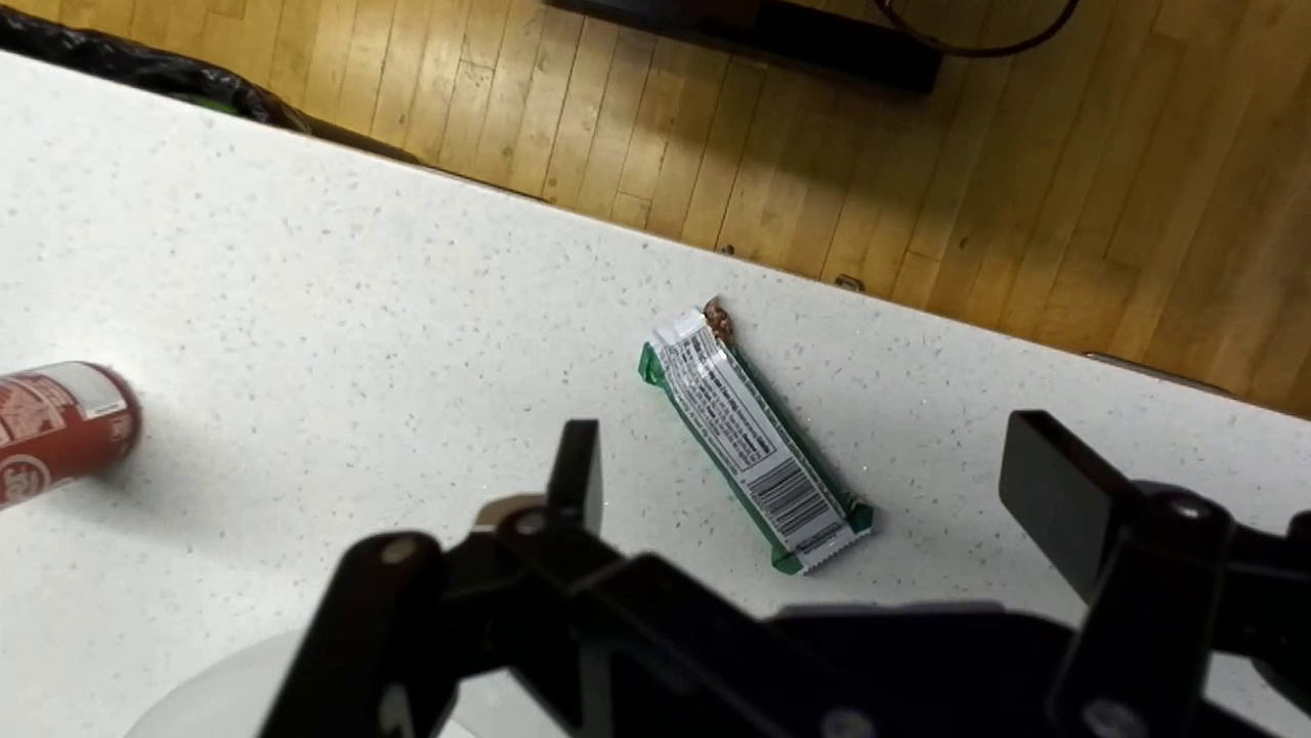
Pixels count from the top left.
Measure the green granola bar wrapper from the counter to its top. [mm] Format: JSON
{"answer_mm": 25}

